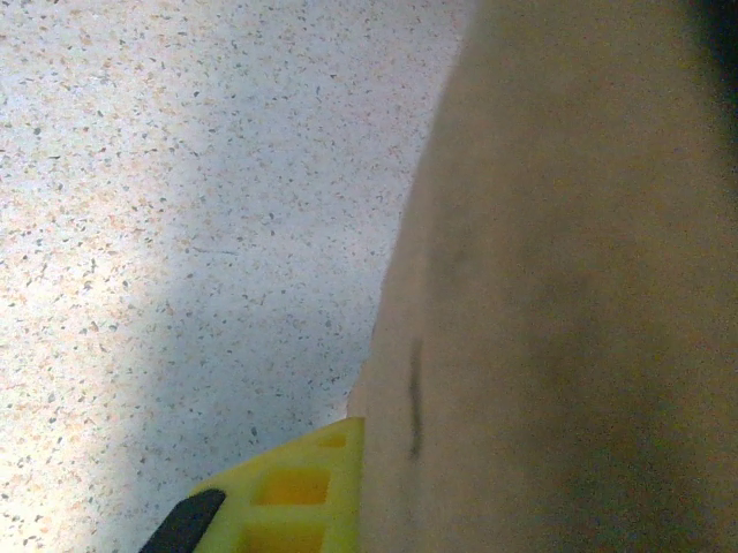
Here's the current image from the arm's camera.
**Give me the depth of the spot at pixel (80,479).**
I'd say 24.3 centimetres.

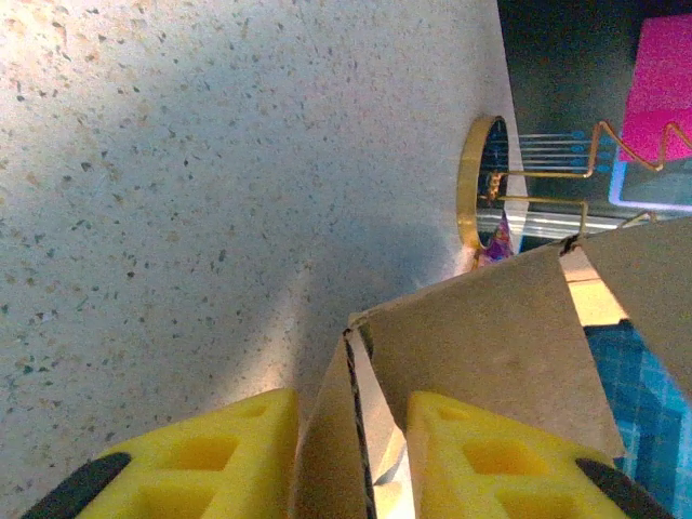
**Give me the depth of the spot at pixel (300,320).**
I'd say 23.5 centimetres.

